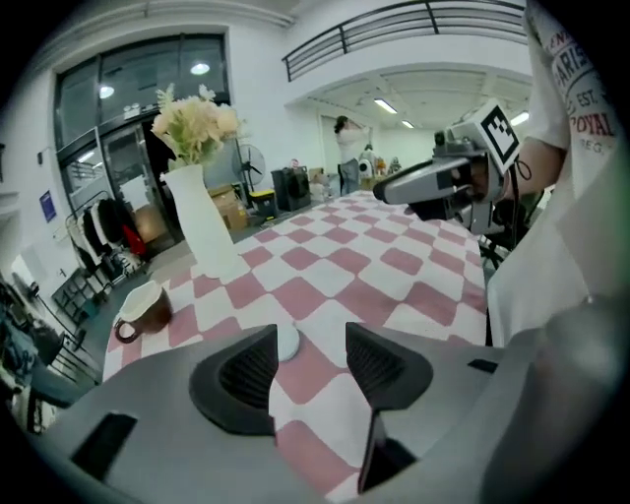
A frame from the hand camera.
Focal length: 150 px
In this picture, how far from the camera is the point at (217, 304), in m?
Approximately 0.240 m.
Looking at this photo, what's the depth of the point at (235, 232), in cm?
Maybe 235.3 cm.
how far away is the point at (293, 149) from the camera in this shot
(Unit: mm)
Roughly 3104 mm from the viewpoint.
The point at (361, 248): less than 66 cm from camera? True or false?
true
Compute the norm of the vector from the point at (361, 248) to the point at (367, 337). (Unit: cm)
Somewhere around 28.8 cm.
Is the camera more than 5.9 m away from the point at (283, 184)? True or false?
false
